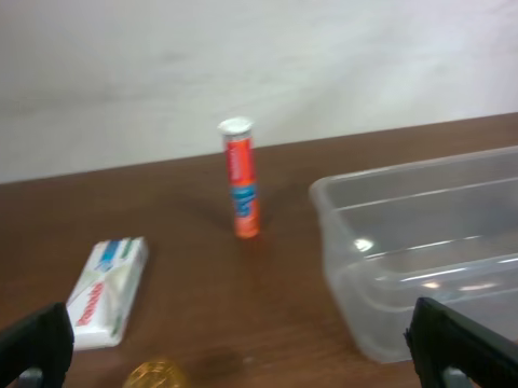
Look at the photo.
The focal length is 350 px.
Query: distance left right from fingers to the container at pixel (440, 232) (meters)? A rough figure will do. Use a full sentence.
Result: Lining my fingers up with the container at pixel (440, 232) takes a sideways move of 0.20 m to the right.
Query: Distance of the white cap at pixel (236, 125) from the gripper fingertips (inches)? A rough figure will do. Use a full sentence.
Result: The white cap at pixel (236, 125) sits 11 in from the gripper's fingertips.
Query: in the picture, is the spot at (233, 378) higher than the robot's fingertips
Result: No.
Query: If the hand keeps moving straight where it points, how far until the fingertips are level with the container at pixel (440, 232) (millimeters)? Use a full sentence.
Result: The container at pixel (440, 232) lies ahead of the gripper tips, along the gripper axis, by 232 mm.
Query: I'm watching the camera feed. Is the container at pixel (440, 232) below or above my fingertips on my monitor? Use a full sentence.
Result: In the frame, the container at pixel (440, 232) is above the fingertips.
